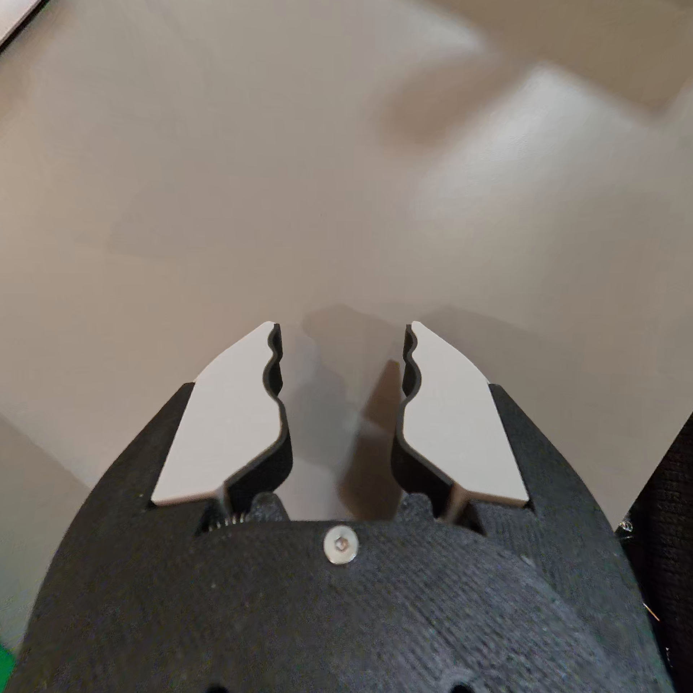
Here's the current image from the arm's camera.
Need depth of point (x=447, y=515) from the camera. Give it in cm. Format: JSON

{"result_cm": 6.6}

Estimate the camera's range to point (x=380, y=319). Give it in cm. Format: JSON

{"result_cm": 16.0}

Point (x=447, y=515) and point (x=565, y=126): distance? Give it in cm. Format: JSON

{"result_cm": 21.6}

